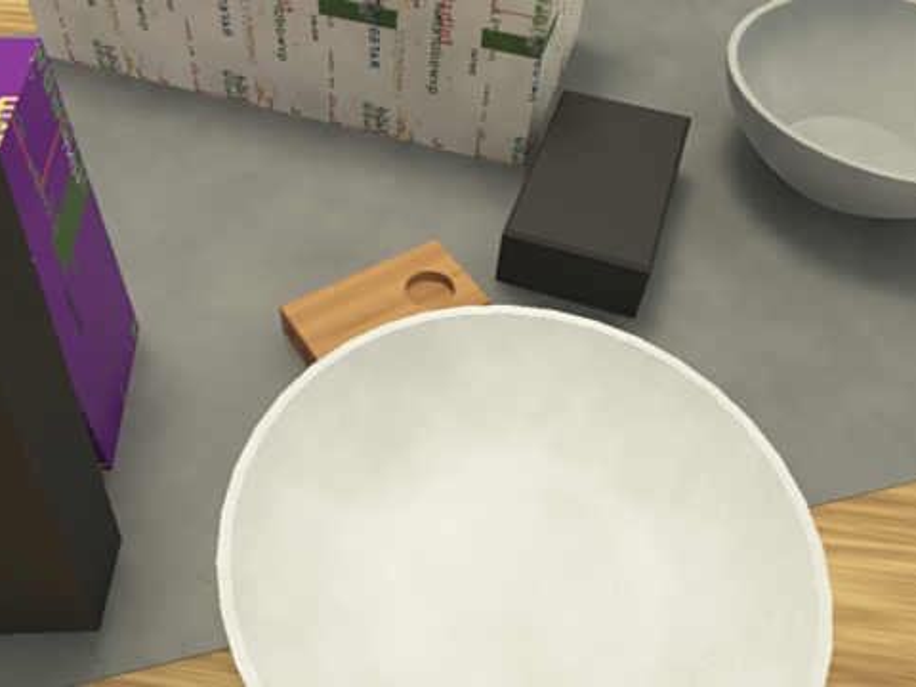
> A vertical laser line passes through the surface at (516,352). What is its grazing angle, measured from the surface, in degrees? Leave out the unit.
39
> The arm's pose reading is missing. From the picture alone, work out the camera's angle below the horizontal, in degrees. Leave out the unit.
51
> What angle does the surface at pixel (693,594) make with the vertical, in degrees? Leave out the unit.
56
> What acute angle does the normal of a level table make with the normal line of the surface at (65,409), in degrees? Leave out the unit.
90
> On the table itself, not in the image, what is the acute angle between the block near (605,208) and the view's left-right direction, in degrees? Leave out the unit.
72
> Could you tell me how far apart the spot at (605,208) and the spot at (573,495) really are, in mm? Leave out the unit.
102
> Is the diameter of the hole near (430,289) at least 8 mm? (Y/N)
Y
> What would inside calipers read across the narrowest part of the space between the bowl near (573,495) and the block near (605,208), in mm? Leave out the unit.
35
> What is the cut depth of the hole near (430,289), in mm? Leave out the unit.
5
